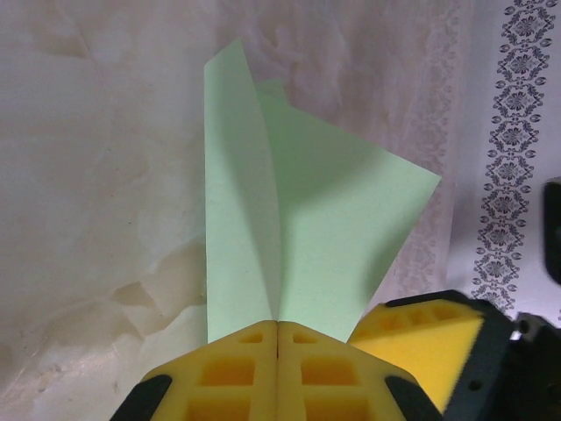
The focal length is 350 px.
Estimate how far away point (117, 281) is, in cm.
10.2
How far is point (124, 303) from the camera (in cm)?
10.5
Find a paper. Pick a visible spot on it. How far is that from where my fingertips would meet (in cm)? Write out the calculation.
Where the fingertips would meet: pixel (277, 339), depth ≈ 9.4 cm
Paper: pixel (314, 210), depth ≈ 11.1 cm
Forward = object depth - fingertip depth = 11.1 - 9.4 = 1.7 cm
Right of the fingertips ≈ 1.2 cm
Down from the fingertips ≈ -3.5 cm
Total distance = sqrt(forward^2 + right^2 + down^2) = sqrt(1.7^2 + 1.2^2 + (-3.5)^2) = 4.1 cm
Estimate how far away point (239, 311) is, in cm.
12.7
